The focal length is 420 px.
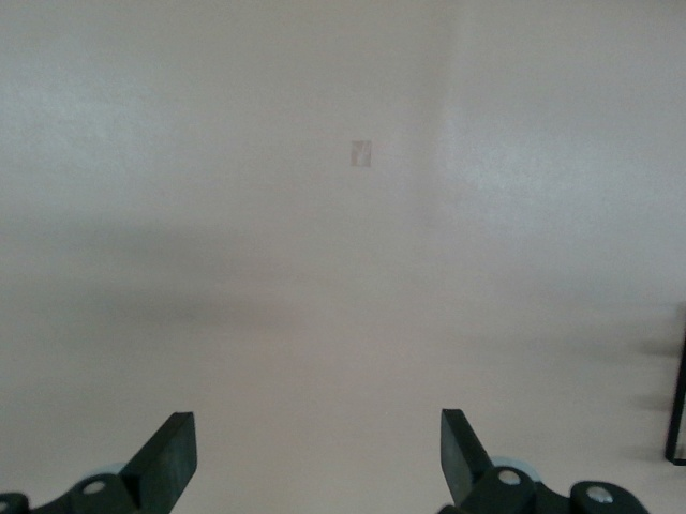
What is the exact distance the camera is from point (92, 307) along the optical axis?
19.62 inches

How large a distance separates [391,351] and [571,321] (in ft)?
0.774

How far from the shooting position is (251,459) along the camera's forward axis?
1.768 ft

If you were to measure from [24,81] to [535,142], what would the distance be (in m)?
0.587

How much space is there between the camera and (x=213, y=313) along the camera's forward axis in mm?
506

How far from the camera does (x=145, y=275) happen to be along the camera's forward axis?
49.6cm

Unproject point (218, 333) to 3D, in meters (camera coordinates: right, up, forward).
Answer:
(-0.158, -0.089, 0.511)

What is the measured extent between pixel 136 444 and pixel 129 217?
0.290 m

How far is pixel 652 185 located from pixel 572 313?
18.4 cm

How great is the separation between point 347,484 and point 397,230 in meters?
0.344

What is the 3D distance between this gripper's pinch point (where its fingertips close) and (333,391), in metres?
0.380

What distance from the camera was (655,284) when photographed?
529 millimetres

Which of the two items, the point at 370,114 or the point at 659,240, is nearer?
the point at 370,114

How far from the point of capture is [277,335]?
0.515m

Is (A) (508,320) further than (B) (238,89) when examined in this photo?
Yes

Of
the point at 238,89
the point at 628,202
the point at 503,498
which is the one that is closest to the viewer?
the point at 503,498

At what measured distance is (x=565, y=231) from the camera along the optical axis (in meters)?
0.513

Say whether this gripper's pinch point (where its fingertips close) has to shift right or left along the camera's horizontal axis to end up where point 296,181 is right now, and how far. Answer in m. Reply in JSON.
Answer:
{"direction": "left", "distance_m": 0.048}

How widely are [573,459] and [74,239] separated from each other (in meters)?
0.702

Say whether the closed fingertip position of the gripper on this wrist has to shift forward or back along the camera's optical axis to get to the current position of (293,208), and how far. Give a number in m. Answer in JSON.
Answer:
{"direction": "forward", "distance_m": 0.328}

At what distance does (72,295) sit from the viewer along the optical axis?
495 mm

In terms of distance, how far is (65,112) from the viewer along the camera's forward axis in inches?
18.24

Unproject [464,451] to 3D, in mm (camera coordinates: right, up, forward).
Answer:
(34, -55, 119)

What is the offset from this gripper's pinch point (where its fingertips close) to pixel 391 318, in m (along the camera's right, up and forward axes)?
(0.067, -0.009, 0.354)

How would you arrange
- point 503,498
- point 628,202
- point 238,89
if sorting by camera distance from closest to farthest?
1. point 503,498
2. point 238,89
3. point 628,202

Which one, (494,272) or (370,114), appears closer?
(370,114)

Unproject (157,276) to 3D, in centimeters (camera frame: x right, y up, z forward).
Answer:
(-22.7, -1.8, 49.6)
